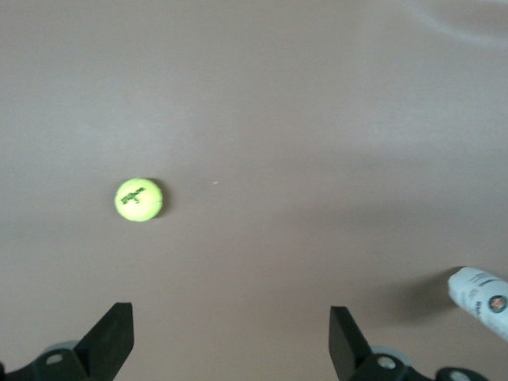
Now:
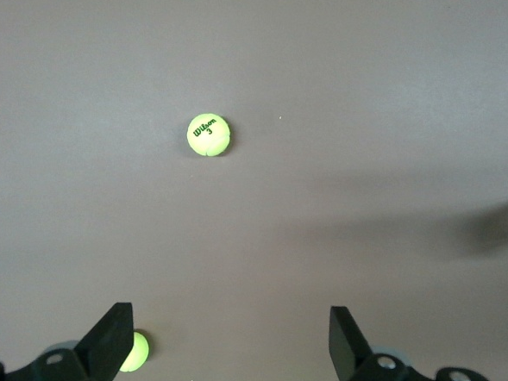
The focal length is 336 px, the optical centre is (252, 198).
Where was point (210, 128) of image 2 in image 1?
[138, 196]
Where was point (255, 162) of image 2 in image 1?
[189, 225]
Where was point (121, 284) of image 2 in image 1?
[49, 341]
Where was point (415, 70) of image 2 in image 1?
[350, 142]
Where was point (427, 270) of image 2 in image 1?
hidden
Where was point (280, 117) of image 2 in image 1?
[215, 182]
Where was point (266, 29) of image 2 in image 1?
[202, 95]
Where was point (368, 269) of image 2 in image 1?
[300, 333]
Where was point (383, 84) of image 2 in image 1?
[319, 154]
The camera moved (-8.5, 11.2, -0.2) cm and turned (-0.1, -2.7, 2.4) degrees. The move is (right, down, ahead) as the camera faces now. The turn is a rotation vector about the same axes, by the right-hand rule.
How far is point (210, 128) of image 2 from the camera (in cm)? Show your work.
Match in image 1: (138, 196)
Lens distortion: small
Without the rotation = (138, 196) rotated by (0.1, 2.7, -2.4) degrees = (155, 200)
Shift in y = 200 - 128 = 72 px
Pixels from centre = 200 - 198 = 2 px
Depth = (focal length * move down - pixels from centre * move ahead) / shift = (336 * 11.2 - 2 * (-0.2)) / 72 = (3763.2 - (-0.4)) / 72 = 3763.6 / 72 = 52.3 cm
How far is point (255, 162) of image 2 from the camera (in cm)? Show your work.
Match in image 1: (189, 225)
Lens distortion: small
Without the rotation = (189, 225) rotated by (0.1, 2.7, -2.4) degrees = (206, 226)
Shift in y = 226 - 162 = 64 px
Pixels from centre = 226 - 198 = 28 px
Depth = (focal length * move down - pixels from centre * move ahead) / shift = (336 * 11.2 - 28 * (-0.2)) / 64 = (3763.2 - (-5.6)) / 64 = 3768.8 / 64 = 58.9 cm
